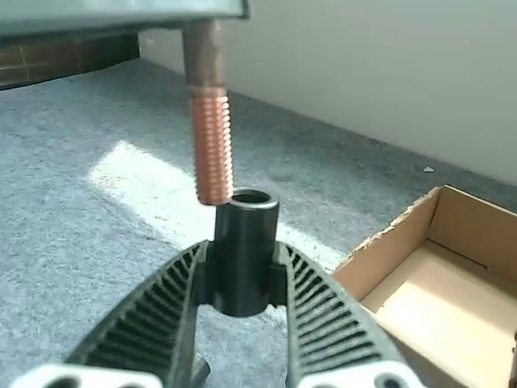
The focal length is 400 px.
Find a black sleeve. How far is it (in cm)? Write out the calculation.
Pixel: (245, 248)
Opposite edges: (236, 317), (246, 188)
Size in the image = sqrt((246 - 236)**2 + (317 - 188)**2) = 129 px
True size ~ 3.7 cm
Depth = focal length * true size / size in the image = 400 * 3.7 / 129 = 11.5 cm
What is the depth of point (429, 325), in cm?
25.8
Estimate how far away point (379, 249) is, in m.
0.27
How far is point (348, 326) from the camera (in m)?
0.09
